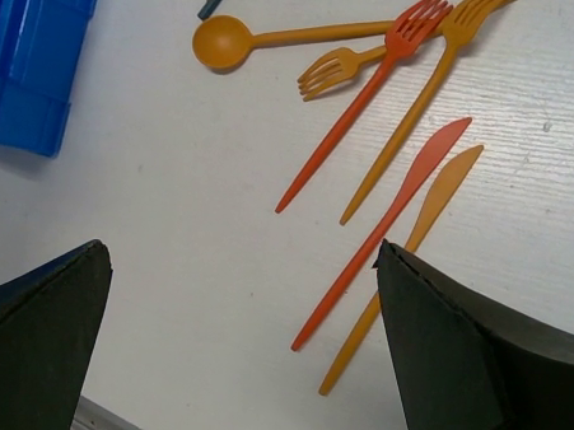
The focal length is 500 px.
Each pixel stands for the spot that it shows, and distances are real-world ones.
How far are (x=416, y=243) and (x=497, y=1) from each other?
0.152 metres

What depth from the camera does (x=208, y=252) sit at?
0.380m

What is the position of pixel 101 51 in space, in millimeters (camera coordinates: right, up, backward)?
(-168, 148, -436)

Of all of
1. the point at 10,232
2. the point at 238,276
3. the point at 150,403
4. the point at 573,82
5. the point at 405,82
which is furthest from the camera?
the point at 10,232

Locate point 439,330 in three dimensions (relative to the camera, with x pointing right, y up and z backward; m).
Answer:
(0.030, -0.023, -0.101)

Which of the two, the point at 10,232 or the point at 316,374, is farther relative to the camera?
the point at 10,232

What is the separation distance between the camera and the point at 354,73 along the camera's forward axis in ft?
1.070

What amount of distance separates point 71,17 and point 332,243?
30.3cm

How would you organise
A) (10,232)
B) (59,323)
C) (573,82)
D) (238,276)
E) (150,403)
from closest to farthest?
(59,323) < (573,82) < (238,276) < (150,403) < (10,232)

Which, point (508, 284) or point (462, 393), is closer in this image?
point (462, 393)

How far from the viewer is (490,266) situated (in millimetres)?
300

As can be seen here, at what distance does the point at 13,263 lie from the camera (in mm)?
471

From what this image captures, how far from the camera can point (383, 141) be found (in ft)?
1.079

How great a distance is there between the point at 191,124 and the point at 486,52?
0.715ft

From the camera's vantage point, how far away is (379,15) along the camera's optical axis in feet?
1.093

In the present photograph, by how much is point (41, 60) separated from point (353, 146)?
10.79 inches

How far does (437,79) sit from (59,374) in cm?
27.4

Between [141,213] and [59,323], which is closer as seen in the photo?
[59,323]

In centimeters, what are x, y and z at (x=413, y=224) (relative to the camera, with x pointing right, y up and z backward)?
(7.9, -0.6, -31.9)

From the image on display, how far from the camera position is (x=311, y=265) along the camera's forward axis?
34.6 centimetres

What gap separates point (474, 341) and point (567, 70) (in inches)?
10.30

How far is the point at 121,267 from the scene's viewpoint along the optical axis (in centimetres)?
41.4

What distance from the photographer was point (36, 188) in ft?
1.516
